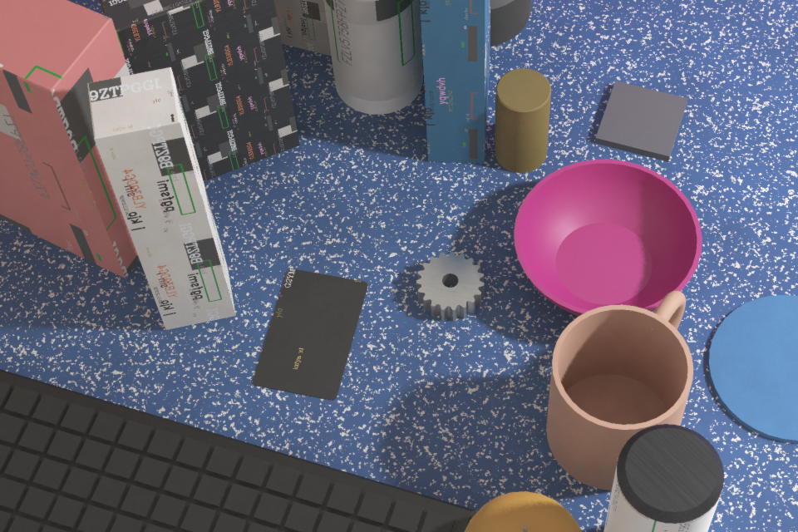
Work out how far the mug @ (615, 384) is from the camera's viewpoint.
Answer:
907 millimetres
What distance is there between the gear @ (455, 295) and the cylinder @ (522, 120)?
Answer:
119 millimetres
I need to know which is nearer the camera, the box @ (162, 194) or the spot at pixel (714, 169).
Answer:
the box @ (162, 194)
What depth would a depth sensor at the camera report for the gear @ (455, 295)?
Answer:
932 millimetres
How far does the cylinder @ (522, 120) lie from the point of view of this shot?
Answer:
944 millimetres
